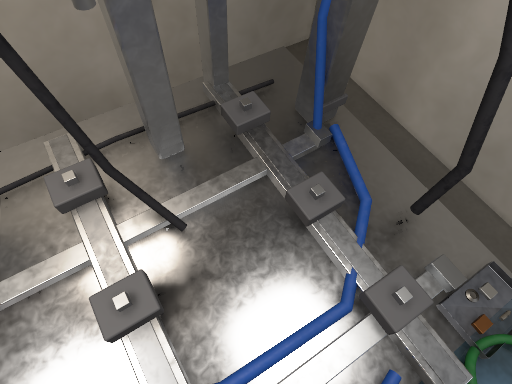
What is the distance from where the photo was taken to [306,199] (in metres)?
1.76

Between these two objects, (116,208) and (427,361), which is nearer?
(427,361)

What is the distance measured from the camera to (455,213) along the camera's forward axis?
117.31 inches

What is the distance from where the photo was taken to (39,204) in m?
1.87

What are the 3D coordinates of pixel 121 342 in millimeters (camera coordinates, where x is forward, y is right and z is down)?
(1538, -643, 719)

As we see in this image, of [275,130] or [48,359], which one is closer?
[48,359]

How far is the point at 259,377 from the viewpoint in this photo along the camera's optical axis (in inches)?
58.88

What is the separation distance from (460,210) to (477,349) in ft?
5.75

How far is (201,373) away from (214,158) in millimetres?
1221

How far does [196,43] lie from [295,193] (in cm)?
231.1

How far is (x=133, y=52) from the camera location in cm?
139.7

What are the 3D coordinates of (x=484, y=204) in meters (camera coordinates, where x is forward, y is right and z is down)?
(3.045, 2.161, 0.118)

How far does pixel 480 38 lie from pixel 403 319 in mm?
2271

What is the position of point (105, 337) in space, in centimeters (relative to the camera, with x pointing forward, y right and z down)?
(137.5, -64.3, 62.1)

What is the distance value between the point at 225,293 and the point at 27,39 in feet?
8.01

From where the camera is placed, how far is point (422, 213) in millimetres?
1975

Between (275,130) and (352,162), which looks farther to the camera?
(275,130)

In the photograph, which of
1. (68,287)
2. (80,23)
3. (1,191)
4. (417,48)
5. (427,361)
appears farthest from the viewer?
(417,48)

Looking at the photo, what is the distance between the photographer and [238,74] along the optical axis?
8.226 ft

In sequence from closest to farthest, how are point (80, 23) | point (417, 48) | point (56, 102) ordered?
point (56, 102)
point (80, 23)
point (417, 48)

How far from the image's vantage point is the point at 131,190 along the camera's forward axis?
164.6 centimetres

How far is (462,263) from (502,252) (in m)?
1.39

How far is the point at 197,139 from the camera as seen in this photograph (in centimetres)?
216.9
